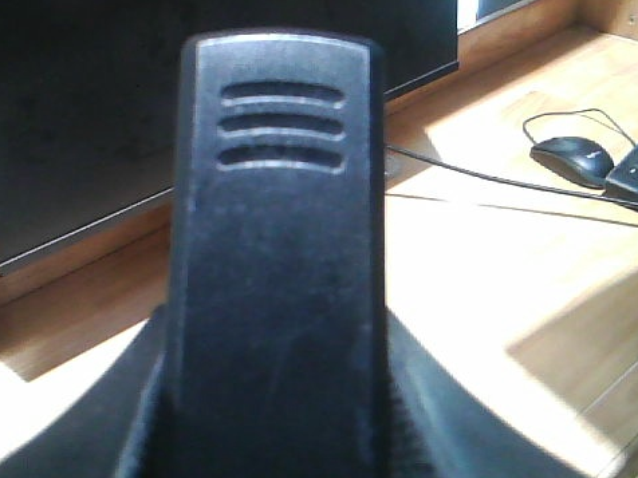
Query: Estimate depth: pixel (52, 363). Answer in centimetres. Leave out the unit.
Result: 63.2
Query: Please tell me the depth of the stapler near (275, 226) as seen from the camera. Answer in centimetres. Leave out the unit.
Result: 9.5
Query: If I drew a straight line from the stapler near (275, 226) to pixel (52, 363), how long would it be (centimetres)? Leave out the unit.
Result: 60.4
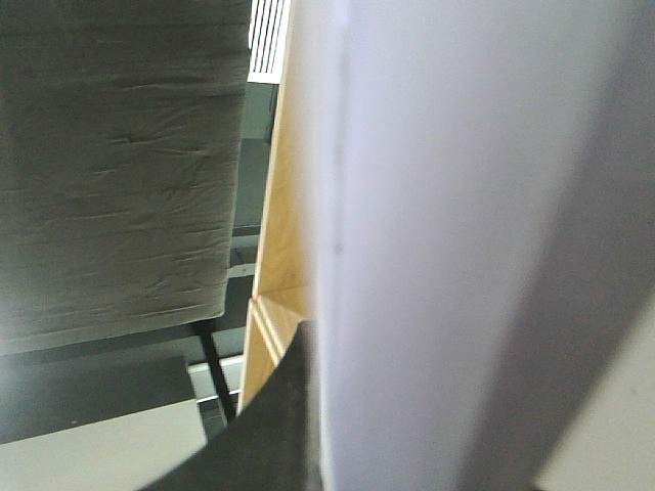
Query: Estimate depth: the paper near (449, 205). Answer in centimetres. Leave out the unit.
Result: 7.8
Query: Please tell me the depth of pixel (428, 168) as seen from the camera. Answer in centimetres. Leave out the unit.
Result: 8.2
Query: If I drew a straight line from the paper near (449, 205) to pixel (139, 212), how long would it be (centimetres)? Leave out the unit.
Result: 97.5
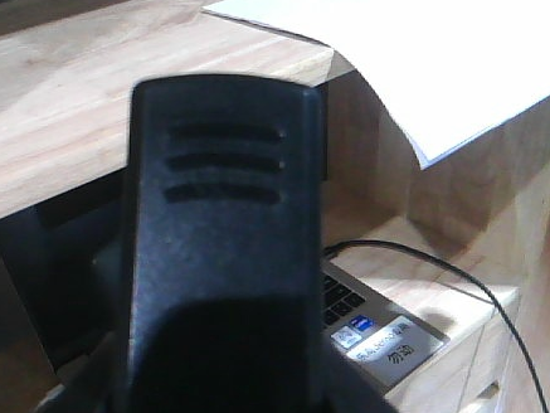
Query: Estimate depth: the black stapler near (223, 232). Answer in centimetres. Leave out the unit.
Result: 9.4
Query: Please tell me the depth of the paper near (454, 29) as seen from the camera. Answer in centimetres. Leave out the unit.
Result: 38.7
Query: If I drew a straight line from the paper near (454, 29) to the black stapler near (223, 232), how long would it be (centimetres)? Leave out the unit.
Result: 33.3
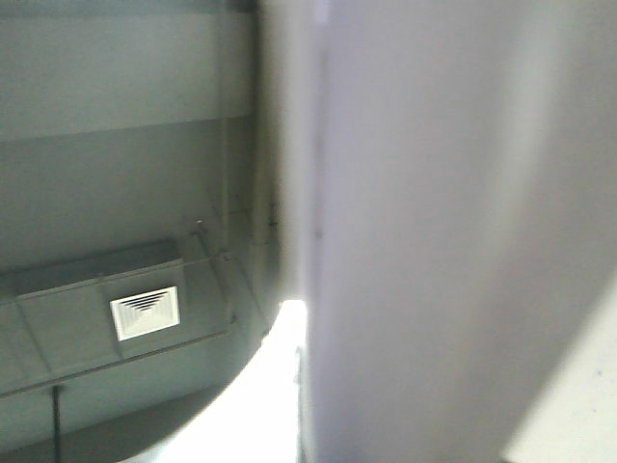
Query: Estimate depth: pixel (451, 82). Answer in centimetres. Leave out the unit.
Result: 5.8
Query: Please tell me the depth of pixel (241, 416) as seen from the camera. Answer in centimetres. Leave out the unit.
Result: 7.3
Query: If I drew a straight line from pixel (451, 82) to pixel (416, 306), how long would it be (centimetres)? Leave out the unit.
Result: 3.0
